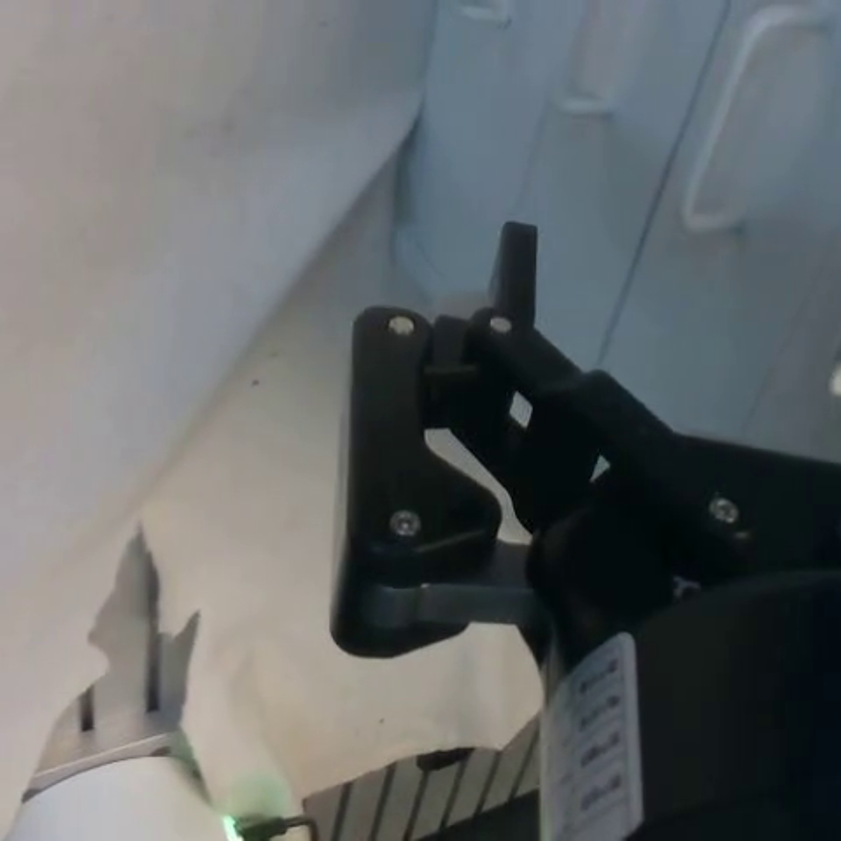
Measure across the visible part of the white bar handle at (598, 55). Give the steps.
Actual size ≈ 2.1 cm
Edge pixels: (573, 48), (632, 64)
Size in pixels = √((632 - 573)² + (64 - 48)²) = 61 px
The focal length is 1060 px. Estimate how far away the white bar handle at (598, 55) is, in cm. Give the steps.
Distance from the camera = focal length · actual size / size in pixels = 1060 · 2.1 / 61 = 36.5 cm
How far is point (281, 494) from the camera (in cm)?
61.7
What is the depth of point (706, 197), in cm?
32.5
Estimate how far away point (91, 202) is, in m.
0.443
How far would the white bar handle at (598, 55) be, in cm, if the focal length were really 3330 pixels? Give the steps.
Distance from the camera = focal length · actual size / size in pixels = 3330 · 2.1 / 61 = 114.6 cm
